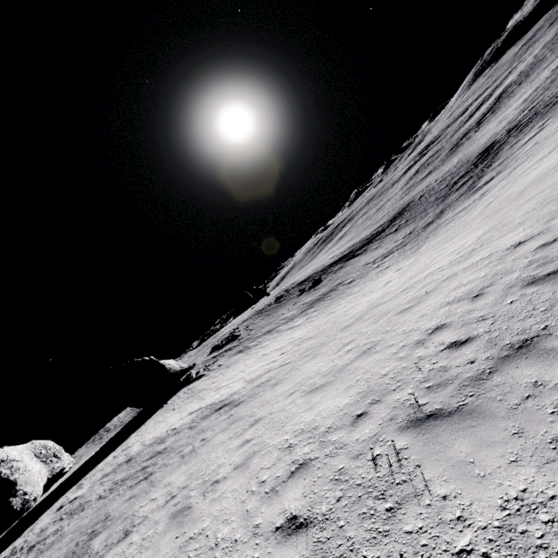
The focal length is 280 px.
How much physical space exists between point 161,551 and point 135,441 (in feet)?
57.4

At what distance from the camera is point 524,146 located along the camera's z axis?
1032 inches

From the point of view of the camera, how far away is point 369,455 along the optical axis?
13.6ft

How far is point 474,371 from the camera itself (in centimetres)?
442

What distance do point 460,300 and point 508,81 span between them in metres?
82.5

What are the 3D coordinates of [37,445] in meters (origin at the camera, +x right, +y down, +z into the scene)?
(-21.66, 15.00, 25.06)

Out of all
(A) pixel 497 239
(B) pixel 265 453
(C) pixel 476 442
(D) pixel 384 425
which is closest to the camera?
(C) pixel 476 442

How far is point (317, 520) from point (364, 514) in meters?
0.69

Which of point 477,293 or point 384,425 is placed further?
point 477,293

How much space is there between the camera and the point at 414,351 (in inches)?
240

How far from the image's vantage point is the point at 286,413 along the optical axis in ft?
25.0

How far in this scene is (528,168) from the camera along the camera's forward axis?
19.7m

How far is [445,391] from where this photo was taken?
4410 millimetres

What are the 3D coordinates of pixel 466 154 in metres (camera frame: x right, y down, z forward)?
(28.64, -18.94, 42.53)

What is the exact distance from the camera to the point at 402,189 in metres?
66.8

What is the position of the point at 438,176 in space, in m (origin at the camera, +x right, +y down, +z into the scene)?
(26.36, -16.88, 45.97)

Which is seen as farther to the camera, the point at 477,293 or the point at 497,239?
the point at 497,239

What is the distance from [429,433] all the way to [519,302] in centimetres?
346

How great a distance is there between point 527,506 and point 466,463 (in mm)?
691

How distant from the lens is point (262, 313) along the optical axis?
45.6 metres

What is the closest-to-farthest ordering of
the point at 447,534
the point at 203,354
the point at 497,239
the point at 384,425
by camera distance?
1. the point at 447,534
2. the point at 384,425
3. the point at 497,239
4. the point at 203,354

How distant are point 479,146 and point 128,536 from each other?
174ft

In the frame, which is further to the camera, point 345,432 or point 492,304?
point 492,304
